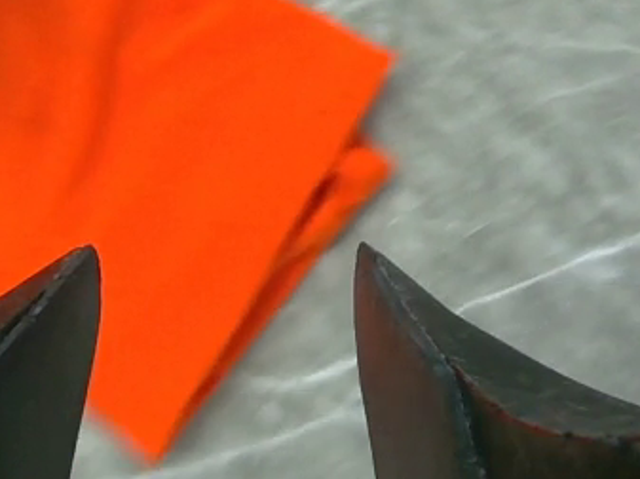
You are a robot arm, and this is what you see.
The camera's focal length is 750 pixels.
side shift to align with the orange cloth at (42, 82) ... left by 98 millimeters
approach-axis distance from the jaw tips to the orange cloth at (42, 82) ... 186 millimeters
